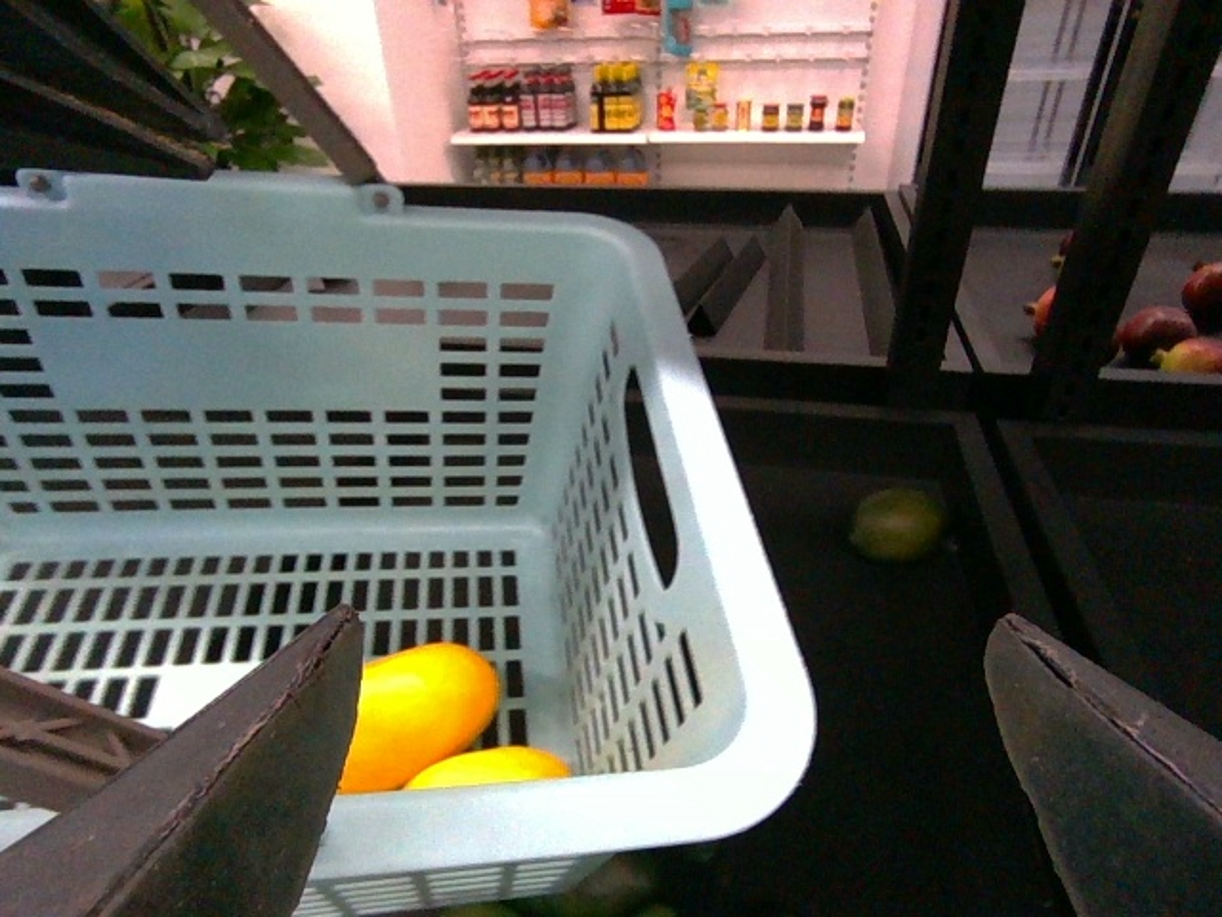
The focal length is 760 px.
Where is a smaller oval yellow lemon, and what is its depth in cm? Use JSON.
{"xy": [510, 763], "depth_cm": 30.2}
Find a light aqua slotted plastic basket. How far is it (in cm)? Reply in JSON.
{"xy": [294, 396], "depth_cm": 38.4}
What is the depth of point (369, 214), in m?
0.335
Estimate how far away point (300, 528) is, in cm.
43.6
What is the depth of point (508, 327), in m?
0.372
